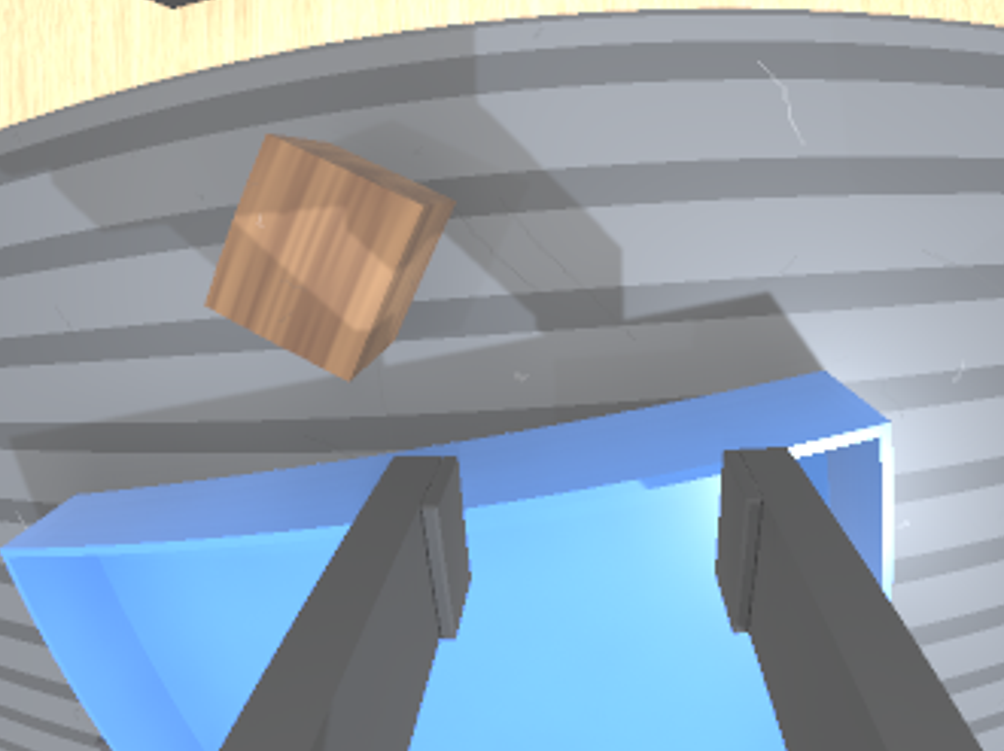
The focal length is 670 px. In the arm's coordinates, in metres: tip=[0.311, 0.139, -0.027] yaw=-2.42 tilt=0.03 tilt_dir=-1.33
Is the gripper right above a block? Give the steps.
Block: at (327, 253)
Where the gripper would land: (586, 418)
Gap right in the picture ≈ -0.043 m
Gap up in the picture ≈ 0.042 m
Picture right, in the arm's axes = (cos(yaw), sin(yaw)) = (cos(-2.42), sin(-2.42)) = (-0.751, -0.661)
Picture up, in the arm's axes = (-sin(yaw), cos(yaw)) = (0.661, -0.751)
Move = gap right × picture right + gap up × picture up = -0.043 × (-0.751, -0.661) + 0.042 × (0.661, -0.751) = (0.060, -0.003) m
Goal = tip + move = (0.311, 0.139) + (0.060, -0.003) = (0.371, 0.136) m
Distance to move = √(0.060² + (-0.003)²) = 0.060 m
Lined up (within 0.02 m)? 0.060 ≥ 0.02, so no
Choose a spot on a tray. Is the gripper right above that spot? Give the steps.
Tray: at (546, 722)
Where the gripper would land: (586, 418)
Gap right in the picture ≈ -0.013 m
Gap up in the picture ≈ -0.090 m
Picture right, in the arm's axes = (cos(yaw), sin(yaw)) = (cos(-2.42), sin(-2.42)) = (-0.751, -0.661)
Picture up, in the arm's axes = (-sin(yaw), cos(yaw)) = (0.661, -0.751)
Move = gap right × picture right + gap up × picture up = -0.013 × (-0.751, -0.661) + (-0.090) × (0.661, -0.751) = (-0.050, 0.076) m
Goal = tip + move = (0.311, 0.139) + (-0.050, 0.076) = (0.261, 0.215) m
Distance to move = √((-0.050)² + 0.076²) = 0.091 m
Lined up (within 0.02 m)? 0.091 ≥ 0.02, so no
